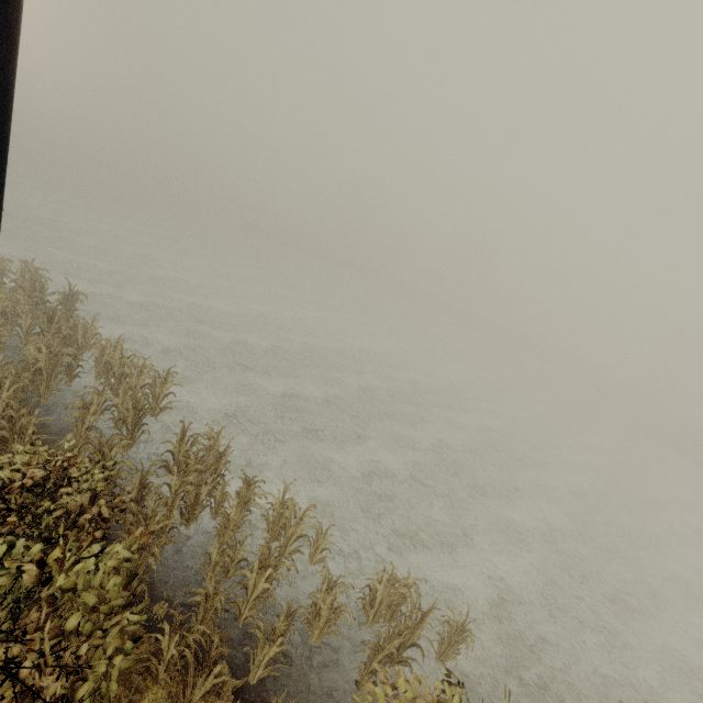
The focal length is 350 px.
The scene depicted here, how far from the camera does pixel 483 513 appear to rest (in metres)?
12.8

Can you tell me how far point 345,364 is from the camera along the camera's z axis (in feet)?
70.4

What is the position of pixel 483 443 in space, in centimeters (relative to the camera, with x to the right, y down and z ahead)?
(690, 478, 1831)

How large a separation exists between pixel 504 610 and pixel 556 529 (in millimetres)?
5752

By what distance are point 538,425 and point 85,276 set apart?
2965 centimetres

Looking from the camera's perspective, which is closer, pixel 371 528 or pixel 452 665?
pixel 452 665

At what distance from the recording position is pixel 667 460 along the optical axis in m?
28.0

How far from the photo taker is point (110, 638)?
3672 millimetres

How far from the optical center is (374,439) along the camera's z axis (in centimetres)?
1460

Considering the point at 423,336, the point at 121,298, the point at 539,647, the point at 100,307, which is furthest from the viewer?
the point at 423,336

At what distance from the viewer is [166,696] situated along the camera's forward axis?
497 centimetres

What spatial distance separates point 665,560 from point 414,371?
15418 millimetres

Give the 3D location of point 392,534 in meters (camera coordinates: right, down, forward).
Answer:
(1.20, 5.33, 10.24)

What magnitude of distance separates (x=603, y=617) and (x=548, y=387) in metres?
30.5

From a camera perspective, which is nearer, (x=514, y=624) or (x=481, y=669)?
(x=481, y=669)

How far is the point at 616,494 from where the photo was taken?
18.7 metres

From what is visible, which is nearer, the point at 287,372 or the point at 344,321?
the point at 287,372

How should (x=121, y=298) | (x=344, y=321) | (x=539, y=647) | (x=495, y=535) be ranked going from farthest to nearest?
1. (x=344, y=321)
2. (x=121, y=298)
3. (x=495, y=535)
4. (x=539, y=647)

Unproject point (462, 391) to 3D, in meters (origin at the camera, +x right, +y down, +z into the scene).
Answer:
(7.97, 2.87, 25.14)
